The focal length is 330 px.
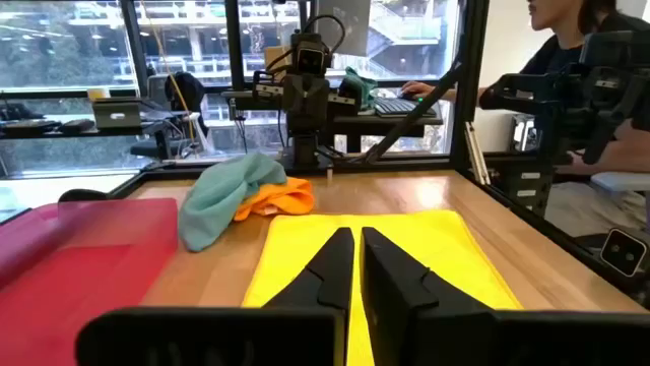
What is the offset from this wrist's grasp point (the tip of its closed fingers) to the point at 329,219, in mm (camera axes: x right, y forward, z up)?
(-8, 427, -34)

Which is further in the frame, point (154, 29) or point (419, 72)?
point (419, 72)

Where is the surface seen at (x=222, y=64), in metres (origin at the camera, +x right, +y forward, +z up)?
(-1.014, 3.159, 1.173)

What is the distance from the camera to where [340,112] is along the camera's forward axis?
0.615m

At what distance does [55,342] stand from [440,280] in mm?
299

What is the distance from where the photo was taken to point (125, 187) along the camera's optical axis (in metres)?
0.667

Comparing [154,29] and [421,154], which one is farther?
[154,29]

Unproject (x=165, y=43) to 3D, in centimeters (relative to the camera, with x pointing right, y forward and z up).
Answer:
(-155.3, 310.7, 136.2)

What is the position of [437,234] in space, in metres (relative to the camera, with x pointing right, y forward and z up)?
(0.162, 0.487, -0.071)

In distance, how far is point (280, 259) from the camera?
0.434 metres

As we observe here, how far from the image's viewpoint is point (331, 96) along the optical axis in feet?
1.952

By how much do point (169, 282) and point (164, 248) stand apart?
5.0cm

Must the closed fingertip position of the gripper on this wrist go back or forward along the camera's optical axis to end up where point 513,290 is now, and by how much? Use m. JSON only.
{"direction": "forward", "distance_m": 0.262}

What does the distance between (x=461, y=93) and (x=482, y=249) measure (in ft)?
1.365

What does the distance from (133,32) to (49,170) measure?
1.642m

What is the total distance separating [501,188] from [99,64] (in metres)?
3.690

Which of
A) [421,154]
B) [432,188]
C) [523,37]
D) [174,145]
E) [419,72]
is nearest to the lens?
[432,188]

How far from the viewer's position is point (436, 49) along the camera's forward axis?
3.387 metres

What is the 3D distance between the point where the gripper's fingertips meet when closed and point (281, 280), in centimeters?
30.7

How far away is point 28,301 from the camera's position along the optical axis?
0.365m

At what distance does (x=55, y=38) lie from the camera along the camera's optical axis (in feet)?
9.900

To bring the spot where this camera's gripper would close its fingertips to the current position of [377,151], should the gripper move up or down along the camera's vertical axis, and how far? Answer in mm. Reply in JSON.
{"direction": "up", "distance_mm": 99}

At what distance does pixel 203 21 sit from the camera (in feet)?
9.982

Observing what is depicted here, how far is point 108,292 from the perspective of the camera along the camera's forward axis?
0.964 feet

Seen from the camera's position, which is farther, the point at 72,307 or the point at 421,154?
the point at 421,154

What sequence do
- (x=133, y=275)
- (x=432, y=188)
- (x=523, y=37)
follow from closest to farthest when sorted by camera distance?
(x=133, y=275), (x=432, y=188), (x=523, y=37)

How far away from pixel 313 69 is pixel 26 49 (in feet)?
12.611
